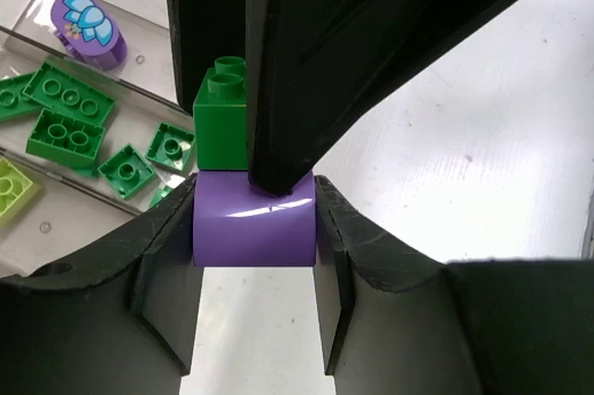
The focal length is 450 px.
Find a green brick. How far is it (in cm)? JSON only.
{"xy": [222, 124], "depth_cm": 11.7}
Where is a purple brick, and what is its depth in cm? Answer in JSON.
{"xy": [254, 219], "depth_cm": 11.6}
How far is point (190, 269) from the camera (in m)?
0.12
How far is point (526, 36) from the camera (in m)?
0.44
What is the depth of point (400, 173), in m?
0.39
